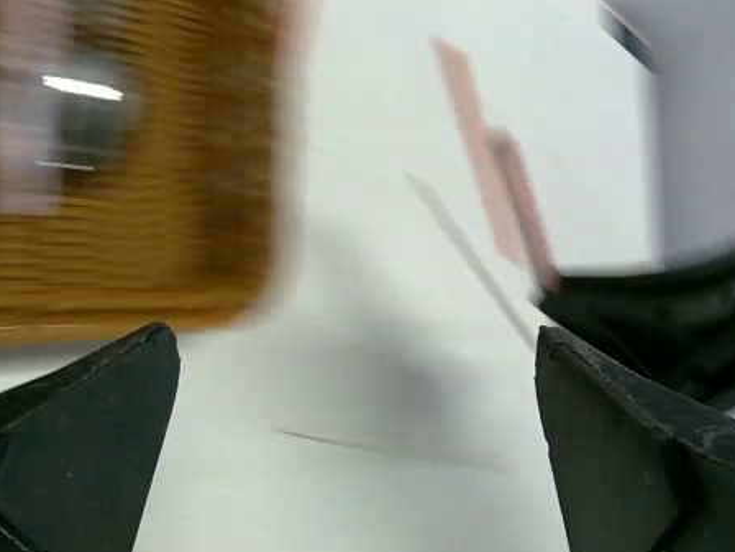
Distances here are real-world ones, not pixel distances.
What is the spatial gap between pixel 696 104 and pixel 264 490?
2.650 feet

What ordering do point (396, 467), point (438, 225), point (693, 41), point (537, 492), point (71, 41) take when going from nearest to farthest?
point (71, 41) → point (396, 467) → point (438, 225) → point (537, 492) → point (693, 41)

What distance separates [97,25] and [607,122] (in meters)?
0.605

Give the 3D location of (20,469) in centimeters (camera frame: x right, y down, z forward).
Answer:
(-4.7, 2.6, 8.7)

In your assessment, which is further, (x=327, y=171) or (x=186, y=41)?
(x=327, y=171)

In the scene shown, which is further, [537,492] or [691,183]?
[691,183]

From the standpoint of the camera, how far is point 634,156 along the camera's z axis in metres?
0.792

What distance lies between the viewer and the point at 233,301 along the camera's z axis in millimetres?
277

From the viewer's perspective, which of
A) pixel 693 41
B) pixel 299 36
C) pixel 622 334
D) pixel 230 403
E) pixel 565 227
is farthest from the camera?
pixel 693 41

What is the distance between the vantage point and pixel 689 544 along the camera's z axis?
7.4 cm

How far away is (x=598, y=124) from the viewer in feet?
2.356

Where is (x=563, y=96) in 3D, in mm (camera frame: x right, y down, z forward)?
(203, -186, 659)

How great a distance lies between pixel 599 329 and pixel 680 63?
73.2cm

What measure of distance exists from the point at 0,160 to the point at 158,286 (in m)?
0.085

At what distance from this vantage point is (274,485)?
362mm

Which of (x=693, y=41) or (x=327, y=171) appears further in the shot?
(x=693, y=41)

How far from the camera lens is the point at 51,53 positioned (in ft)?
0.883

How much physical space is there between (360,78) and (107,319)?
0.874 ft

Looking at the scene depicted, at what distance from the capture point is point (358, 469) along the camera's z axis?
409 mm

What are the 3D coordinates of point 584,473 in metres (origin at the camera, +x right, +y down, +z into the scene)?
(0.038, 0.035, 0.113)

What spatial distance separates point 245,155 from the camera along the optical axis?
31.3 cm

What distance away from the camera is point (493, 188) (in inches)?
21.52

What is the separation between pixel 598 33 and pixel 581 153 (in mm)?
166
